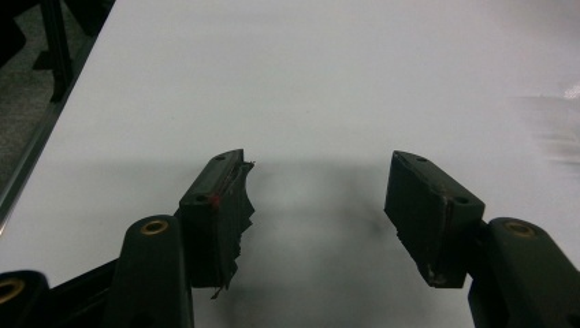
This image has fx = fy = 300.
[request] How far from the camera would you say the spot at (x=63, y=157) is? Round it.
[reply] Roughly 13 centimeters.
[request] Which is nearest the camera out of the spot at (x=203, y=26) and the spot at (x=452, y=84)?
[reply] The spot at (x=452, y=84).
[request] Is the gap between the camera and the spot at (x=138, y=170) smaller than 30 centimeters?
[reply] Yep.
